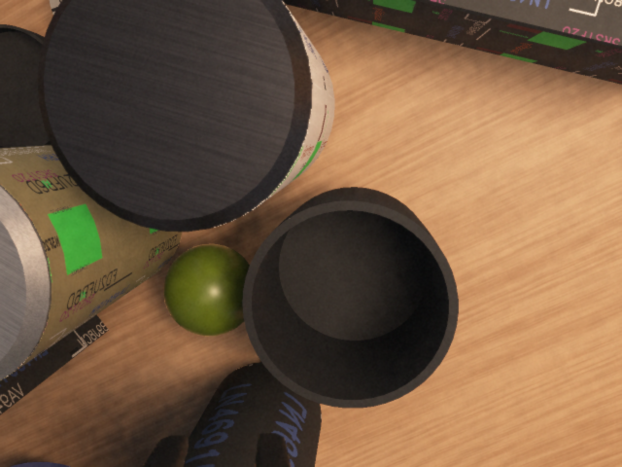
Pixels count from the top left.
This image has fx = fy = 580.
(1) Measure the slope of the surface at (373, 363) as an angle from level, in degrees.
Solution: 89°
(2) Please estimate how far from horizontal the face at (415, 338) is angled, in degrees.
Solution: 89°
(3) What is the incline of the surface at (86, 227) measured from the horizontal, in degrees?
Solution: 90°
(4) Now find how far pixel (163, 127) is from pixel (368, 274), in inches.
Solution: 5 in
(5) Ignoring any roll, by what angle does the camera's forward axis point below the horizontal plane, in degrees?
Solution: 78°
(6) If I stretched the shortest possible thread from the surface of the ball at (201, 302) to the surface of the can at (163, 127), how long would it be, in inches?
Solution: 1 in
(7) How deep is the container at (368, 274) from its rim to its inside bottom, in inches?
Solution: 2 in
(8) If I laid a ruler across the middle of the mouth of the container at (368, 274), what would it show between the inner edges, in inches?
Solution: 3 in
